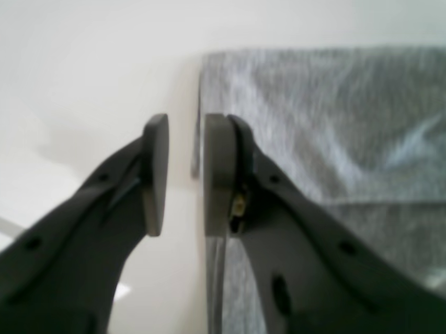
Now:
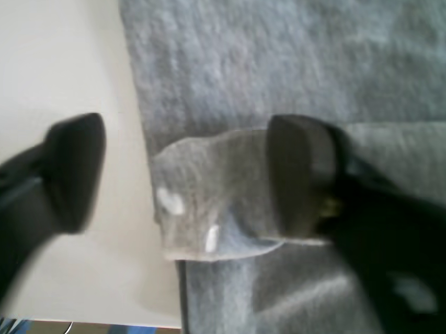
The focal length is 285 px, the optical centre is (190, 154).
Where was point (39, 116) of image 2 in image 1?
hidden
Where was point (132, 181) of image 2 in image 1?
[165, 277]
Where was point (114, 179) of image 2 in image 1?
[151, 273]
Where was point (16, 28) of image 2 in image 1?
[101, 151]
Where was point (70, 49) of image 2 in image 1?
hidden
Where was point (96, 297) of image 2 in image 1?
out of view
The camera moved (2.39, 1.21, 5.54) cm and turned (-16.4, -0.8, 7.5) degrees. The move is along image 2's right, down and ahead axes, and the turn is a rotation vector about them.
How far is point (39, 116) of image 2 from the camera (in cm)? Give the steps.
Same point in image 1: hidden, so can't triangulate
Depth by eye ~ 15.5 cm
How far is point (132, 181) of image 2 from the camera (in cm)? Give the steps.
Same point in image 1: (165, 277)
Lens distortion: small
Corrected for the turn = (165, 277) rotated by (16.4, 0.8, -7.5) degrees = (181, 191)
Disparity in x = 181 - 132 = 49 px
Pixels from centre = 181 - 190 = -9 px
Depth = (focal length * move right - pixels from centre * move ahead) / disparity = (285 * 2.39 - (-9) * 5.54) / 49 = (681.15 - (-49.86)) / 49 = 731.01 / 49 = 14.9 cm
